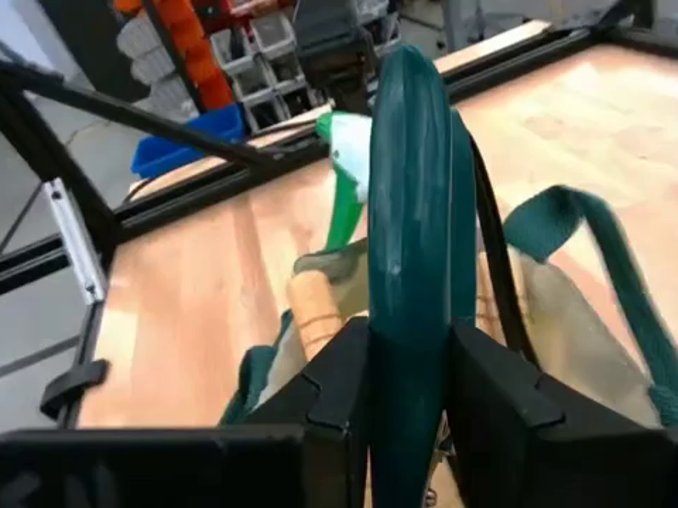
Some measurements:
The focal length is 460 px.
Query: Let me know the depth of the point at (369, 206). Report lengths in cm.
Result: about 9.6 cm
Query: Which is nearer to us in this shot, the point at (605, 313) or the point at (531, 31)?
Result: the point at (605, 313)
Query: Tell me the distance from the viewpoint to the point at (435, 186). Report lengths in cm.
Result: about 9.0 cm
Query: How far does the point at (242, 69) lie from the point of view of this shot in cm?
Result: about 219.8 cm
